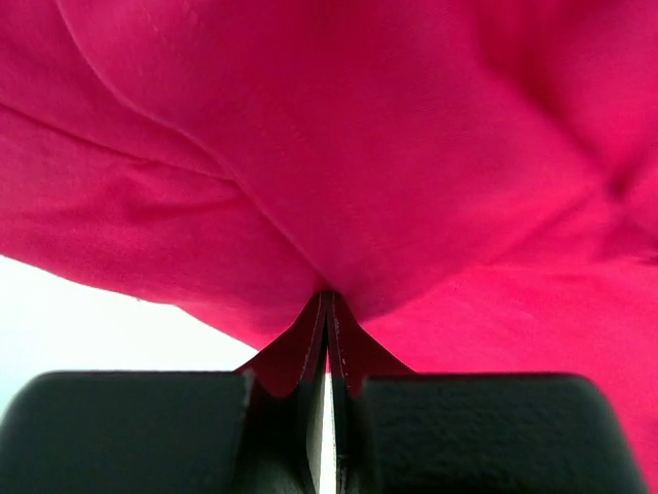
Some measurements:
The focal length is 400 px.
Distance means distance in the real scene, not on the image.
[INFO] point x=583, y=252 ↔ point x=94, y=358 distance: 22.6 centimeters.
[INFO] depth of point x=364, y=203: 12.3 centimeters.
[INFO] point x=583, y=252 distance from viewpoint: 12.6 centimeters.
